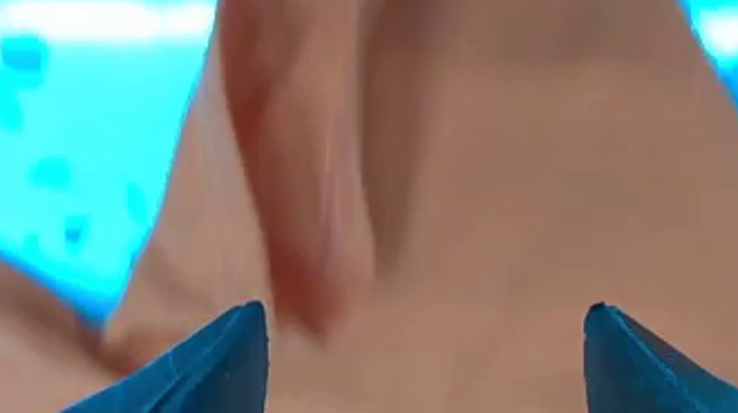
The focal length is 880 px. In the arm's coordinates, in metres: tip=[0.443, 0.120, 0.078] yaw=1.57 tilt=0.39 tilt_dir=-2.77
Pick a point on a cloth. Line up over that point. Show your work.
Cloth: pixel (461, 135)
Spot straight below the gripper: (469, 159)
Gap right in the picture: about -0.002 m
Gap up in the picture: about 0.007 m
Picture right, in the arm's axes = (cos(yaw), sin(yaw)) = (cos(1.57), sin(1.57)) = (0.001, 1.000)
Picture up, in the arm's axes = (-sin(yaw), cos(yaw)) = (-1.000, 0.001)
Move = gap right * picture right + gap up * picture up = -0.002 * (0.001, 1.000) + 0.007 * (-1.000, 0.001) = (-0.007, -0.002) m
Goal = tip + move = (0.443, 0.120) + (-0.007, -0.002) = (0.436, 0.118) m
Length of the move = sqrt((-0.007)^2 + (-0.002)^2) = 0.007 m
Already lined up (within 0.02 m)? 0.007 < 0.02, so yes
